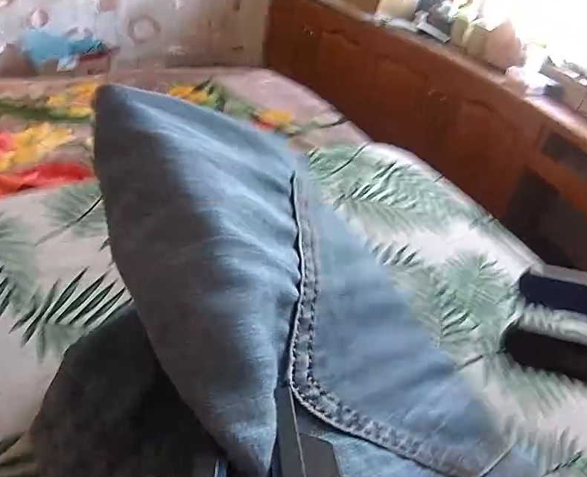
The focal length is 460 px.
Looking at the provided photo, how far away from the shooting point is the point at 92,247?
0.294 meters

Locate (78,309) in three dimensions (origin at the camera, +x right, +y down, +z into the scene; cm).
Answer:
(-12.6, 4.0, 24.9)

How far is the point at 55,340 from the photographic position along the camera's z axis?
0.749 feet

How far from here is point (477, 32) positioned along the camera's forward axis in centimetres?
150.9

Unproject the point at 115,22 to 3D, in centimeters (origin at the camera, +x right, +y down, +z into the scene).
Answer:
(-70.9, -91.5, 166.3)

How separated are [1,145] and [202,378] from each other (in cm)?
97.3

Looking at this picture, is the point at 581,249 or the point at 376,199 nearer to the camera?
the point at 376,199

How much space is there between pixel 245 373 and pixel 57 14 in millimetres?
1930

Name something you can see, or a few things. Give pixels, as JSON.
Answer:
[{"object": "blue denim pants", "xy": [232, 265]}]

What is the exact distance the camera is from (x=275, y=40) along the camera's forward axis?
2023mm

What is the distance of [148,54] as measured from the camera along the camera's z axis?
5.954ft

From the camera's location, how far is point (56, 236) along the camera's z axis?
0.967 feet

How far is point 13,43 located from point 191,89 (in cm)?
90.7

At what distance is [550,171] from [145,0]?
5.336 feet

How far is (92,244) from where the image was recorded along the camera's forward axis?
297 mm

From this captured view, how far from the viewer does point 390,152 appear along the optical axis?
0.526 metres

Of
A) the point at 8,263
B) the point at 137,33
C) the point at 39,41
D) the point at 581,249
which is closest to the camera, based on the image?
the point at 8,263

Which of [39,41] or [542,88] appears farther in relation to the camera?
[39,41]
